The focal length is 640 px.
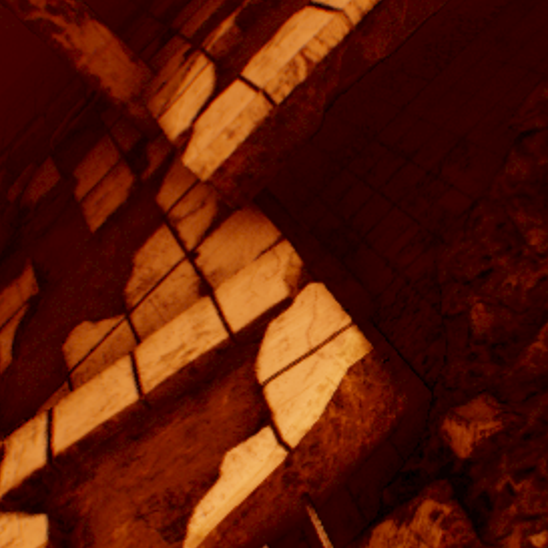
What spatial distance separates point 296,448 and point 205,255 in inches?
74.3

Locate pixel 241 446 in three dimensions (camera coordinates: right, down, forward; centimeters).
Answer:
(-12, 73, 268)

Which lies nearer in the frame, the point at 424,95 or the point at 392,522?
the point at 392,522

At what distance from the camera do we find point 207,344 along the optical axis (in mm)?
3495

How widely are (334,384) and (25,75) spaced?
1086 centimetres

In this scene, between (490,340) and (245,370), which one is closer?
(245,370)

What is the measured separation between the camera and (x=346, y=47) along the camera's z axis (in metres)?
3.55

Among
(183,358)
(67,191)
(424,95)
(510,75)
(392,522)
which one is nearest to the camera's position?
(183,358)

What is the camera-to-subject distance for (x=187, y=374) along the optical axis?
347cm

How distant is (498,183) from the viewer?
565cm

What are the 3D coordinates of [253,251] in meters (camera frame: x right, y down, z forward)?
(-0.09, -0.11, 3.97)

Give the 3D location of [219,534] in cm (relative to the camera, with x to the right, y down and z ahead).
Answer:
(-21, 107, 257)

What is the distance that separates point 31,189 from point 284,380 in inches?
172

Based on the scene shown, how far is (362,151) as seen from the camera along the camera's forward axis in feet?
30.2

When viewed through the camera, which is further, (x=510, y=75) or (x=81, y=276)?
(x=510, y=75)

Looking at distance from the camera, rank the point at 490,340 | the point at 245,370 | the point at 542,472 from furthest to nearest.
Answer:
1. the point at 490,340
2. the point at 542,472
3. the point at 245,370

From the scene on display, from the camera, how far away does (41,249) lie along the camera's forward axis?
19.4 ft

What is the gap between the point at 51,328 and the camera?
16.7 feet

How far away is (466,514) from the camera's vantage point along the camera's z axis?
3.88m

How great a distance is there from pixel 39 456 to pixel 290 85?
233cm

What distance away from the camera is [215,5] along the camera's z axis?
5.62m

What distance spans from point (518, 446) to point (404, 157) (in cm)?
497

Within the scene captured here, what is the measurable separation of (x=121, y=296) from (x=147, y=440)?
5.28 ft
